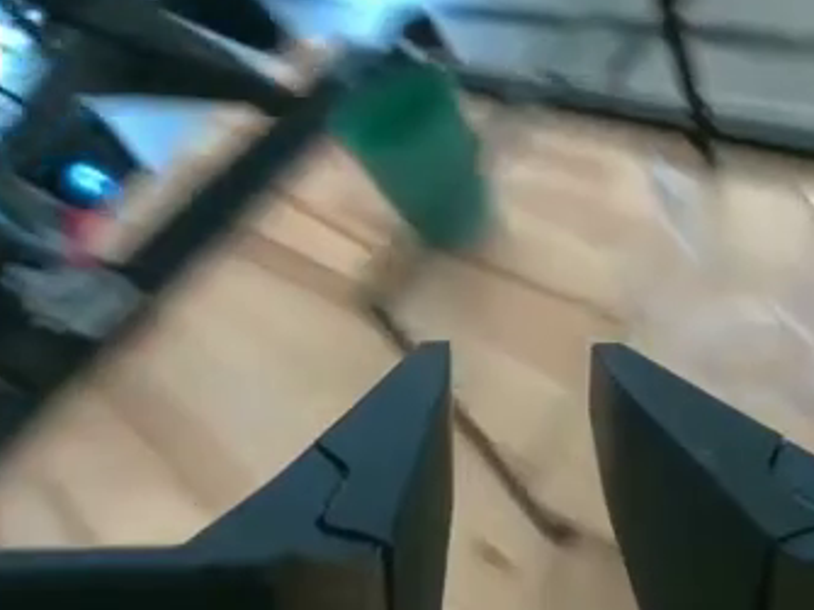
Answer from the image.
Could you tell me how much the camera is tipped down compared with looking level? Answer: roughly 42 deg
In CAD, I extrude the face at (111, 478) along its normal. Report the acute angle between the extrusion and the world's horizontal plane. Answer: roughly 90 deg
